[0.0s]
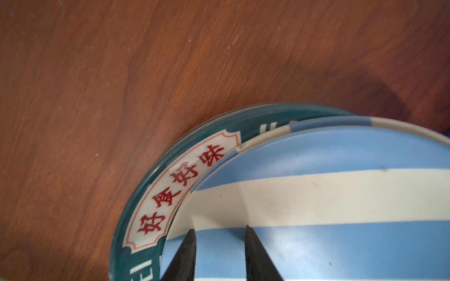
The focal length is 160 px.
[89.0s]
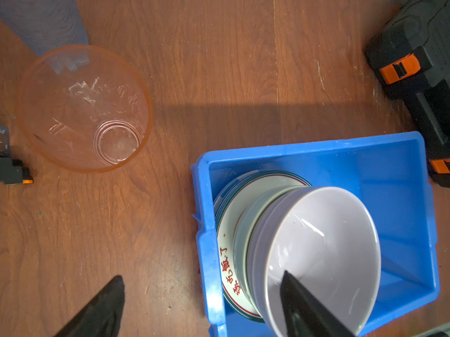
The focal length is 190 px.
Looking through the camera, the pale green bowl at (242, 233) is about 211 mm away.
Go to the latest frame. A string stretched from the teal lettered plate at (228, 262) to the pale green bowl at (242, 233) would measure 75 mm.
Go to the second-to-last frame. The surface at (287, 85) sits 108 mm from the camera.
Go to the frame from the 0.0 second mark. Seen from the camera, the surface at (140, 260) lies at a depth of 95 mm.
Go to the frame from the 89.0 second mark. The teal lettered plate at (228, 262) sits 260 mm from the camera.
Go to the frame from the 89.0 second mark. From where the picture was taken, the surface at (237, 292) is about 259 mm away.
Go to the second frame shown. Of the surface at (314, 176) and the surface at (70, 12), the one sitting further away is the surface at (314, 176).
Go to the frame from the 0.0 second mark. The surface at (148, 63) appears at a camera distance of 98 mm.
